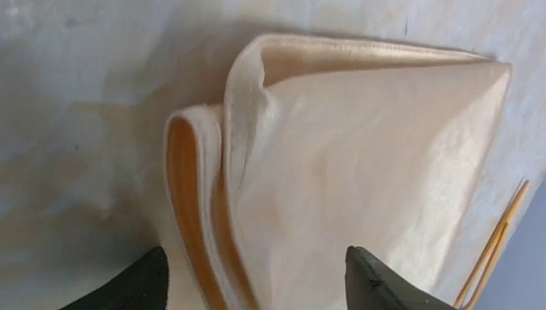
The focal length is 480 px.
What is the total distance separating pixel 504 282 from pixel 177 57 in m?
0.715

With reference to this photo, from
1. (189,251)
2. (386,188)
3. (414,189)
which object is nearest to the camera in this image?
(189,251)

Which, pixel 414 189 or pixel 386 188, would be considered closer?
pixel 386 188

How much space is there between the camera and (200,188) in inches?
5.32

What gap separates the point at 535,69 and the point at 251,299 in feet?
1.079

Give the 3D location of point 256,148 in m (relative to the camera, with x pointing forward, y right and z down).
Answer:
(0.154, -0.005, -0.002)

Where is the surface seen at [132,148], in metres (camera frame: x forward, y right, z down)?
(0.124, -0.037, -0.002)

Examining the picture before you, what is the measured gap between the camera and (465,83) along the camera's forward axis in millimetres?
273

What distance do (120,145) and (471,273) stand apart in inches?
20.37

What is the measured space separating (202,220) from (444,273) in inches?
14.71

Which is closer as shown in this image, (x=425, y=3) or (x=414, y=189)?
(x=425, y=3)

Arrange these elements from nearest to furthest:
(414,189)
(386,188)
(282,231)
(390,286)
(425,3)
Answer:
1. (390,286)
2. (282,231)
3. (425,3)
4. (386,188)
5. (414,189)

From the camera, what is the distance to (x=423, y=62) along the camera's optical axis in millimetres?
229

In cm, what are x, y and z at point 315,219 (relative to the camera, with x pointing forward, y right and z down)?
(20.5, 1.8, 2.8)

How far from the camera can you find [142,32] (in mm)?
114

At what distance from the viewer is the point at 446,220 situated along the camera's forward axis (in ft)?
1.184

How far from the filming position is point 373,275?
115 millimetres

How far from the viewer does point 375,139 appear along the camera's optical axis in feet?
0.723

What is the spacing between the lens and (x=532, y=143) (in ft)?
1.592

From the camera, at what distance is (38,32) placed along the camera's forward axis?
0.315 feet

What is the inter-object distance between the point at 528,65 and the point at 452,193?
0.113 m

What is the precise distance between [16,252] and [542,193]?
0.721 metres

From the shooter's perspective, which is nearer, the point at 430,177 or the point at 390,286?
the point at 390,286
